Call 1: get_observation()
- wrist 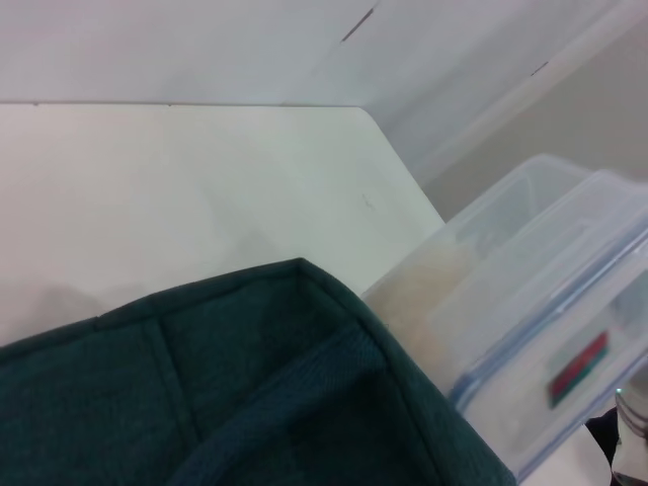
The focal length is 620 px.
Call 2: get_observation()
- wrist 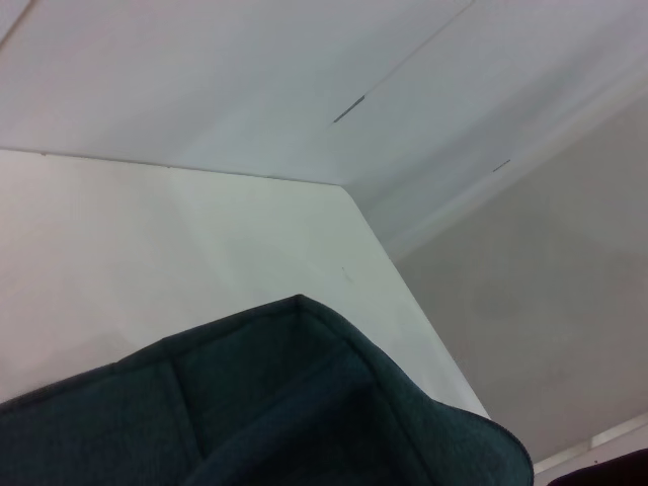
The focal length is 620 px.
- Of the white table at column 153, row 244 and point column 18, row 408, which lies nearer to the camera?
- point column 18, row 408
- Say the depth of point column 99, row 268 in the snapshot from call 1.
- 0.416 meters
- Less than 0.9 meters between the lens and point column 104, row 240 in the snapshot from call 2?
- yes
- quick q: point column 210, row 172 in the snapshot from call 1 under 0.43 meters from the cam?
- no
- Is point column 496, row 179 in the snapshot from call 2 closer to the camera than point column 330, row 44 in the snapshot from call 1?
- no
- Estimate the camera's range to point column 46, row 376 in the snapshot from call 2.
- 0.360 meters
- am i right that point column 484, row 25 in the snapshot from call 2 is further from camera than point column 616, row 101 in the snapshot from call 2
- no
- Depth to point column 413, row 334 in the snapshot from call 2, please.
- 0.802 meters
